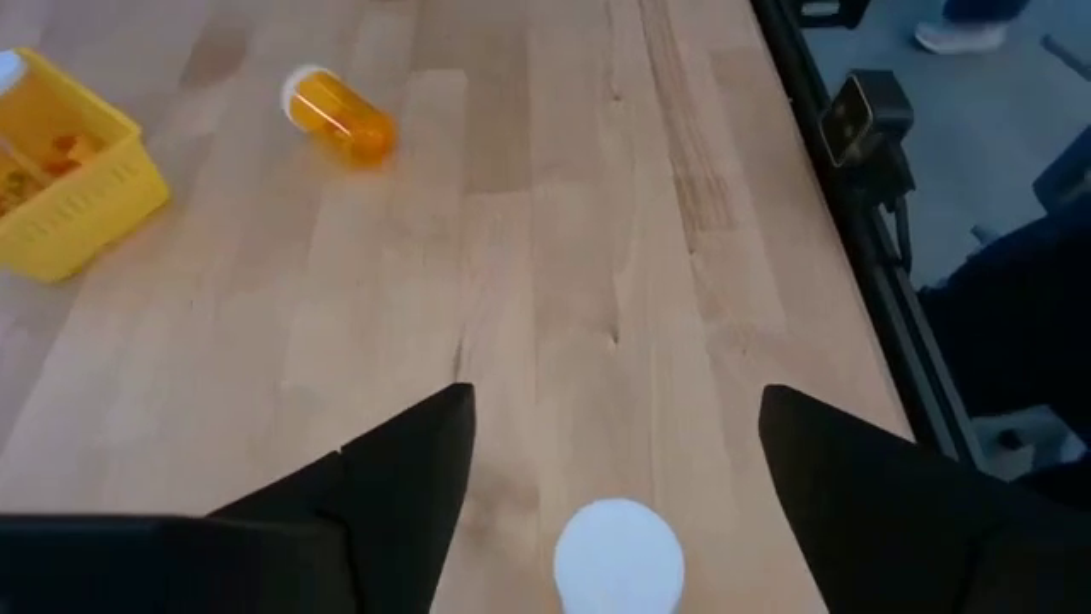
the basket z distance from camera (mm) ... 322
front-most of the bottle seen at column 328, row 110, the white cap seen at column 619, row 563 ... white cap
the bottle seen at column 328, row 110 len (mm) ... 85
